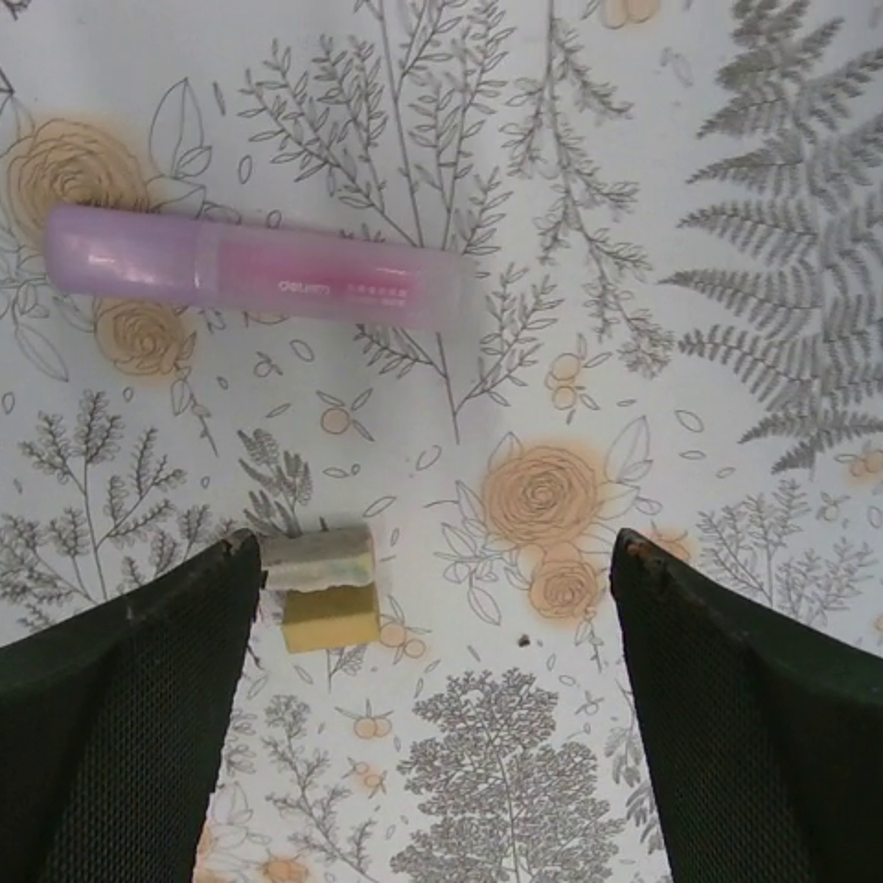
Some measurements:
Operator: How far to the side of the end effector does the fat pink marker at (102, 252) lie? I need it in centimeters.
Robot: left 8.9 centimeters
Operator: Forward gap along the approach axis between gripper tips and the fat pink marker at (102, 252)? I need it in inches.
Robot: 3.2 inches
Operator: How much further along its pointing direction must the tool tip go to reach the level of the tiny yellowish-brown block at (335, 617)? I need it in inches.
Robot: 1.3 inches
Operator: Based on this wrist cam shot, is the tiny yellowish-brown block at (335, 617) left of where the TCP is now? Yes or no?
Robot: yes
